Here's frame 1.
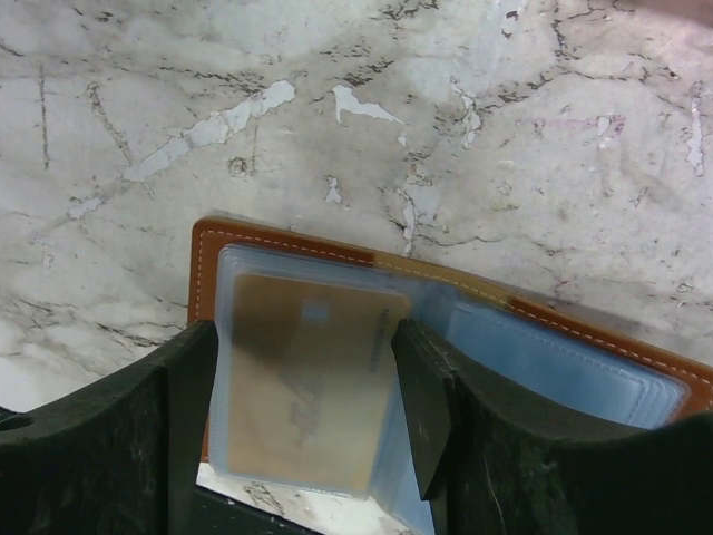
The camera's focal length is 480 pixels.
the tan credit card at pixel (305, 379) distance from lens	0.162 m
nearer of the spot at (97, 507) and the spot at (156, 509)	the spot at (97, 507)
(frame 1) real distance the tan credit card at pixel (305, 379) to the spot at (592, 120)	0.114 m
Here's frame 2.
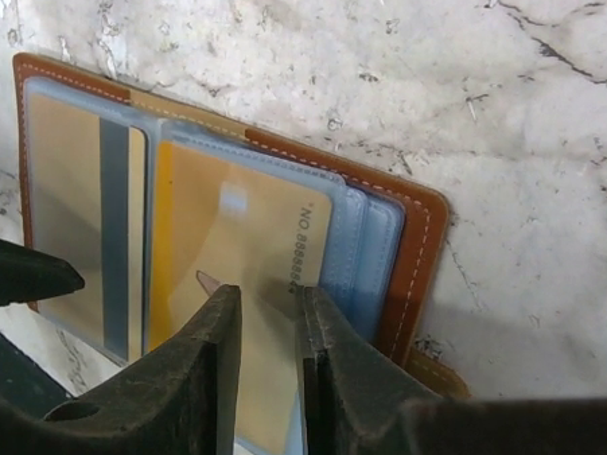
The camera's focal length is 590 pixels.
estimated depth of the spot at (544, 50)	0.112 m
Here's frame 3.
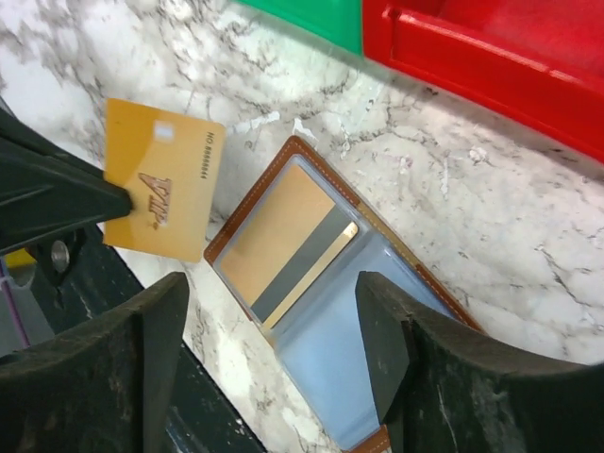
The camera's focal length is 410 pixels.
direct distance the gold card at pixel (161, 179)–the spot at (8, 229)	0.083 m
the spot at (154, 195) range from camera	0.205 m
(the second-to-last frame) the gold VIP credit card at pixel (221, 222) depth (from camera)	0.158 m
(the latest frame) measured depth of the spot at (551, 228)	0.174 m
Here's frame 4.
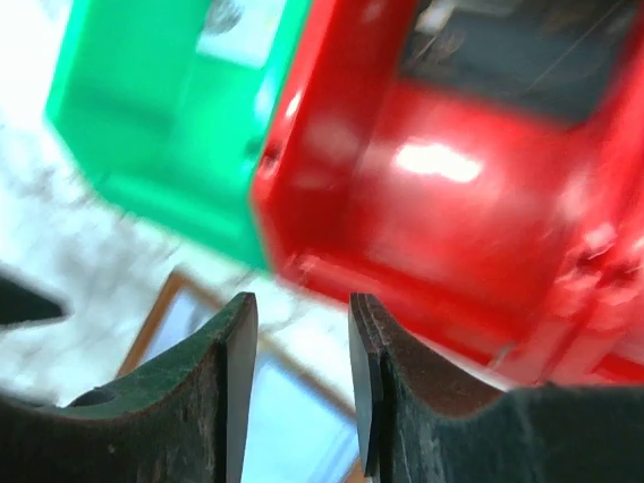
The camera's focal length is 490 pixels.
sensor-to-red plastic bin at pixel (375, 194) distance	0.248 m
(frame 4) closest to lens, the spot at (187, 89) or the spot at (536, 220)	the spot at (536, 220)
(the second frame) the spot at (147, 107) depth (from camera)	0.168 m
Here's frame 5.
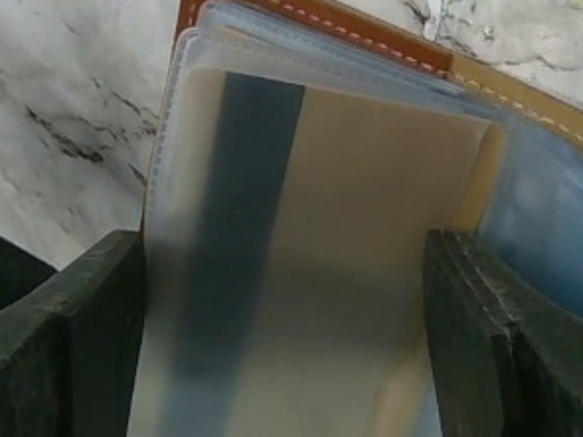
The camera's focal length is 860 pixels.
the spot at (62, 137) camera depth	0.220 m
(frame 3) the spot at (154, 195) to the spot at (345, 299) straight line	0.112 m
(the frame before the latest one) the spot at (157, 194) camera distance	0.250 m
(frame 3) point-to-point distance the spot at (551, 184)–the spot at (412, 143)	0.063 m
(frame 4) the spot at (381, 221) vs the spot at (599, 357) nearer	the spot at (599, 357)
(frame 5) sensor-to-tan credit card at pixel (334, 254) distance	0.149 m
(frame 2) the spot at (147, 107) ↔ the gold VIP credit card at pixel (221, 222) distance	0.042 m
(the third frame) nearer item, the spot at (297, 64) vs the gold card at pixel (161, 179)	the gold card at pixel (161, 179)
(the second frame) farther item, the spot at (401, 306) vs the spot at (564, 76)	the spot at (401, 306)
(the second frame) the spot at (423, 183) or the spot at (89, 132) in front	the spot at (423, 183)
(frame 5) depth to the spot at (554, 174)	0.132 m
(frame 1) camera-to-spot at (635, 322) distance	0.151 m
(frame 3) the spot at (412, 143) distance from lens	0.204 m
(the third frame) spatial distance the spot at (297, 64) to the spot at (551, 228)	0.158 m
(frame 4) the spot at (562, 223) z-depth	0.214 m
